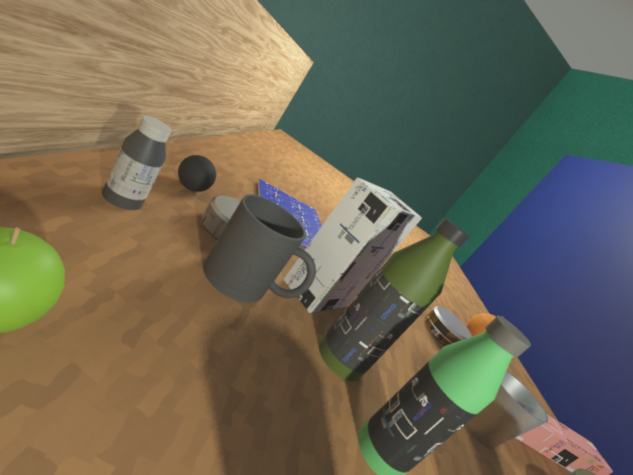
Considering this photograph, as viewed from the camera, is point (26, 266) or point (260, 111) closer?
point (26, 266)

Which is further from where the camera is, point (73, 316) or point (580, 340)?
point (580, 340)

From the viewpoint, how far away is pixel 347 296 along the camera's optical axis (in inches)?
19.50

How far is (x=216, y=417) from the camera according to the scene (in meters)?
0.26

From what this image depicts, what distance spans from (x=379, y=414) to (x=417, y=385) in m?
0.05

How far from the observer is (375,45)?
2494 millimetres

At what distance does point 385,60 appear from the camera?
2.57m

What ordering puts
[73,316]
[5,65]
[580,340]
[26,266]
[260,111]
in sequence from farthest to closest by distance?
1. [260,111]
2. [580,340]
3. [5,65]
4. [73,316]
5. [26,266]

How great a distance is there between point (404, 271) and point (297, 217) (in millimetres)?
371

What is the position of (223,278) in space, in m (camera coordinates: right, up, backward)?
(-0.099, -0.043, -0.372)

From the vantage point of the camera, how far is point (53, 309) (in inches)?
9.90

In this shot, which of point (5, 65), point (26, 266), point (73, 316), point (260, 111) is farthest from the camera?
point (260, 111)

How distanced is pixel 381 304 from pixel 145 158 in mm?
290

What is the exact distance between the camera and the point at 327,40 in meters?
2.39

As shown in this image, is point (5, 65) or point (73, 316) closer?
point (73, 316)

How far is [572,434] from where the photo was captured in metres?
0.54

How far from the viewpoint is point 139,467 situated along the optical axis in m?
0.20

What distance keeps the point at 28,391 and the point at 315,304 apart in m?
0.29

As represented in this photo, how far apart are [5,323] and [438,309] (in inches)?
24.20

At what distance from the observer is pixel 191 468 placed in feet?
0.72

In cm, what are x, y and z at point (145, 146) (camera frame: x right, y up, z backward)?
(-18.0, 9.5, -36.9)

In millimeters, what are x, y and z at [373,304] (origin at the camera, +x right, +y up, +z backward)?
(58, -68, -357)

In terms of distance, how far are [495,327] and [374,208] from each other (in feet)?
0.60
